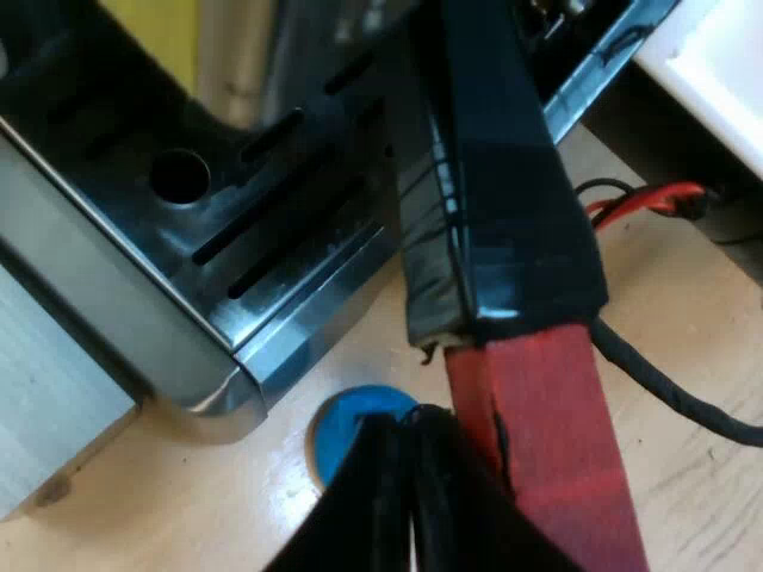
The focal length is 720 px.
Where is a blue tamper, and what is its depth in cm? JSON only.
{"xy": [346, 423], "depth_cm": 27.7}
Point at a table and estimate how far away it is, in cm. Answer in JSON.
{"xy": [680, 322], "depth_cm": 36.2}
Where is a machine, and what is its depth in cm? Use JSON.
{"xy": [143, 298], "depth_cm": 22.7}
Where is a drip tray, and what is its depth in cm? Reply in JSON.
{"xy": [274, 227], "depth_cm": 24.5}
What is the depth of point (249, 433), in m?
0.28
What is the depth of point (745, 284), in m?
0.38
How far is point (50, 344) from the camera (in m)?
0.22
